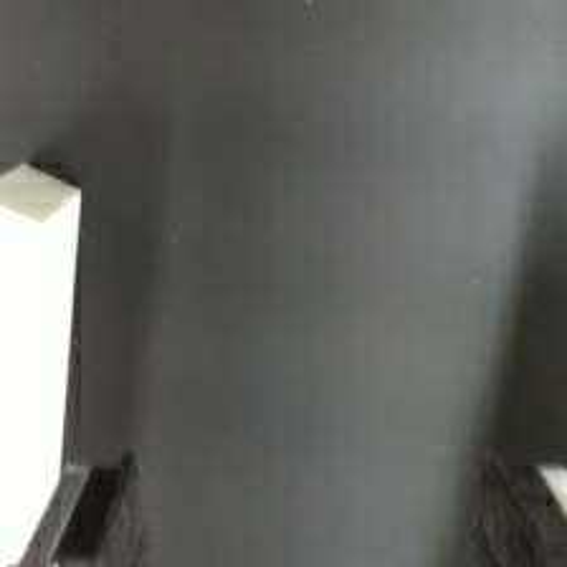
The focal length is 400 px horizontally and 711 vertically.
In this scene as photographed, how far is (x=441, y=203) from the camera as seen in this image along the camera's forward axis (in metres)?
0.16

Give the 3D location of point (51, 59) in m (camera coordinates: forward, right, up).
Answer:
(0.149, -0.088, 0.046)

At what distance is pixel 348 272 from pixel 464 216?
5.0 centimetres

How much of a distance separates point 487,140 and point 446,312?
43 millimetres

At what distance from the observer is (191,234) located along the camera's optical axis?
0.16m

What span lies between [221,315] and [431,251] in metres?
0.09

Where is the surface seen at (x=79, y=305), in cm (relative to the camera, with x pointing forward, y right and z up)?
(16.6, -8.6, -0.6)

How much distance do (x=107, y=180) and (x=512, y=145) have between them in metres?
0.16

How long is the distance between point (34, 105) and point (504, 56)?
182 millimetres

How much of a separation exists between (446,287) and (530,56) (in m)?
0.06

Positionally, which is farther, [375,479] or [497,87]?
[375,479]

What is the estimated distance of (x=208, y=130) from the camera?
0.15 metres

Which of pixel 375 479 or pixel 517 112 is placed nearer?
pixel 517 112

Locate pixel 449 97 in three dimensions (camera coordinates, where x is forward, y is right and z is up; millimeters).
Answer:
(159, 64, 40)

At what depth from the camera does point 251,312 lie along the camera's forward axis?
166 mm

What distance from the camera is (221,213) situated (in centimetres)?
15.9

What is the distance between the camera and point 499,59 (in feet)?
0.52

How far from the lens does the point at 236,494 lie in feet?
0.59

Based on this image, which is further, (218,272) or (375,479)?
(375,479)

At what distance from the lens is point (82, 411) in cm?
17.4

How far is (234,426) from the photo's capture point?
0.572ft
